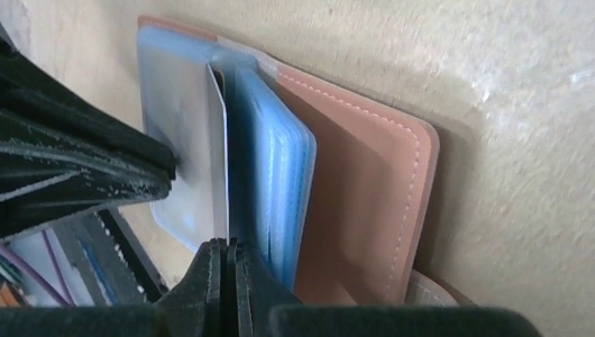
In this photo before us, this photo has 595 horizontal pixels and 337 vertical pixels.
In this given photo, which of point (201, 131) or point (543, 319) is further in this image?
point (201, 131)

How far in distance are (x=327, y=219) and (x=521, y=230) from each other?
57 mm

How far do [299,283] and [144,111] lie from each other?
106 millimetres

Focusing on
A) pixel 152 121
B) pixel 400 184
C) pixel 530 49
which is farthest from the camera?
pixel 152 121

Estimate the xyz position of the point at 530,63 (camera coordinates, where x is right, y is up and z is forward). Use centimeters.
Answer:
(4.6, 2.1, 10.2)

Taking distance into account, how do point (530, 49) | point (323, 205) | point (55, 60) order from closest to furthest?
point (530, 49), point (323, 205), point (55, 60)

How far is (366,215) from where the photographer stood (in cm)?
14.2

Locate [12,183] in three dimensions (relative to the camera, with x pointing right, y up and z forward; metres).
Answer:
(-0.112, -0.006, 0.180)

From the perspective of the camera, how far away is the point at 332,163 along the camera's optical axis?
0.483 feet

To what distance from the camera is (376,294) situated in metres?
0.147

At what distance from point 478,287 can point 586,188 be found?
0.123 ft

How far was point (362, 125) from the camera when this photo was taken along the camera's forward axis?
135 mm

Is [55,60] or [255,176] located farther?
[55,60]

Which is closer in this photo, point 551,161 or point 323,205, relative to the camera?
point 551,161

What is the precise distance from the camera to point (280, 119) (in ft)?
0.427

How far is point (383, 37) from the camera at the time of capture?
12.7 centimetres

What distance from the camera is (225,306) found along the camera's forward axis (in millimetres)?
86

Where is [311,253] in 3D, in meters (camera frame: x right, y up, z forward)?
(0.004, -0.028, 0.167)

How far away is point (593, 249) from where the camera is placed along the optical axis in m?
0.104

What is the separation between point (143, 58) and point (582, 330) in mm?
176

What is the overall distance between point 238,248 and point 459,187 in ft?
0.184

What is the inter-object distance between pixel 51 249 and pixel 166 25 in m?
0.449

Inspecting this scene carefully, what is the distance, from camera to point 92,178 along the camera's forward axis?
18.6 cm
